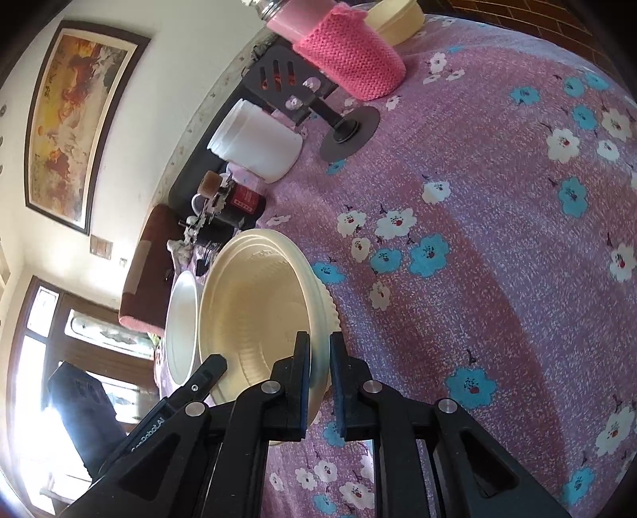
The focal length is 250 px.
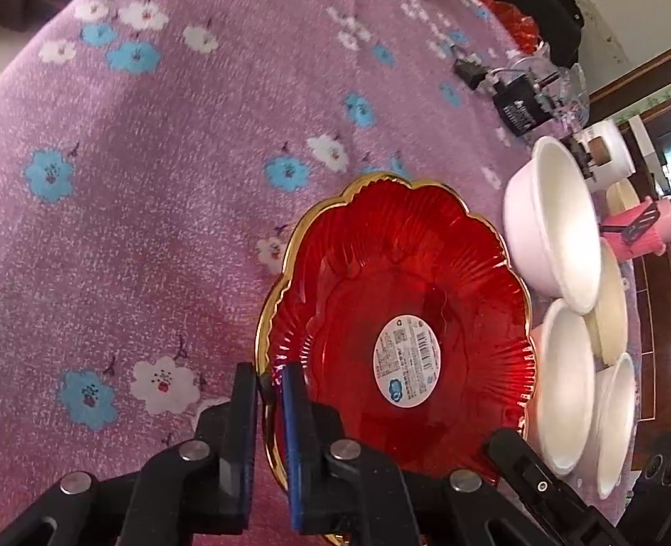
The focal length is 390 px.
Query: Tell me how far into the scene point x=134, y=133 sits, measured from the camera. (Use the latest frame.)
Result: It's about 141 millimeters away.
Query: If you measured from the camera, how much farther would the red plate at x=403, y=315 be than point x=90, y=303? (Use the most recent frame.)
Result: 64 millimeters farther.
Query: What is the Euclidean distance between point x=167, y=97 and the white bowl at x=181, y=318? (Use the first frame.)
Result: 1571 millimeters or so.
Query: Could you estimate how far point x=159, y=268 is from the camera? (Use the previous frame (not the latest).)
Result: It's 1393 millimeters away.
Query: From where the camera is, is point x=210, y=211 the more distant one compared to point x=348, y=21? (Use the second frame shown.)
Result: no
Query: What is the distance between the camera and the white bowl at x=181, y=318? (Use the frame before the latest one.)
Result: It's 321 millimeters away.
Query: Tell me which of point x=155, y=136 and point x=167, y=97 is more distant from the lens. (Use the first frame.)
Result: Point x=155, y=136 is farther.
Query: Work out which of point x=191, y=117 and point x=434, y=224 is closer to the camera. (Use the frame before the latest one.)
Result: That's point x=434, y=224.
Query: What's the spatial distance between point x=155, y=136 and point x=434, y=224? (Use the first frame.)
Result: Somewhere around 1848 millimeters.
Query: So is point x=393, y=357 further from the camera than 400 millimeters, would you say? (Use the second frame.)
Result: no
